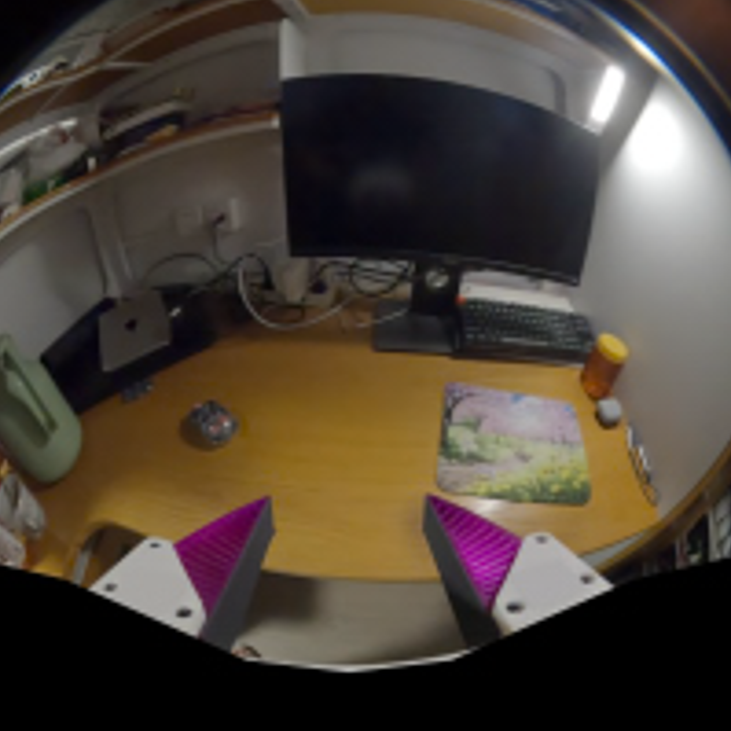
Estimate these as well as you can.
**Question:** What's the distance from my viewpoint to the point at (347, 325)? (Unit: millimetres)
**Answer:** About 692 millimetres

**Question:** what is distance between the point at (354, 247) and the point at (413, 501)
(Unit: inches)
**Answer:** About 15.8 inches

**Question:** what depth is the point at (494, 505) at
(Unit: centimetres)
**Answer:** About 38.7 centimetres

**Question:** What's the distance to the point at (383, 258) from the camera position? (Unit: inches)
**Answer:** About 20.6 inches

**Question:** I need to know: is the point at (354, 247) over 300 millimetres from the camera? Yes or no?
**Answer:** Yes

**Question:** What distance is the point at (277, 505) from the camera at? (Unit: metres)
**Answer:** About 0.381 metres

